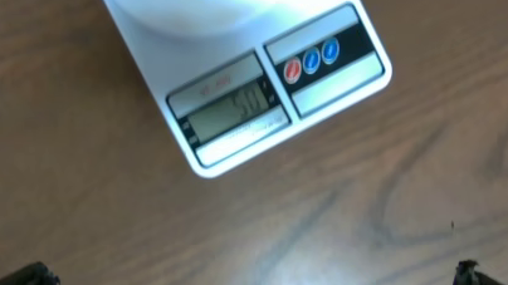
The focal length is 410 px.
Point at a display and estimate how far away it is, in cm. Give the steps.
Position in the image: (243, 104)
Edge pixels: (194, 129), (263, 94)
Apparent span = sqrt((263 - 194)^2 + (129 - 94)^2) = 77 px
Actual span ≈ 5.2 cm
Depth = focal length * actual span / apparent span = 410 * 5.2 / 77 = 27.7 cm
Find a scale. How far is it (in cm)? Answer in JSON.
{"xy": [257, 49], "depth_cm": 27.0}
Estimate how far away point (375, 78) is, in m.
0.276
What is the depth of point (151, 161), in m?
0.286
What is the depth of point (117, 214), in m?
0.283
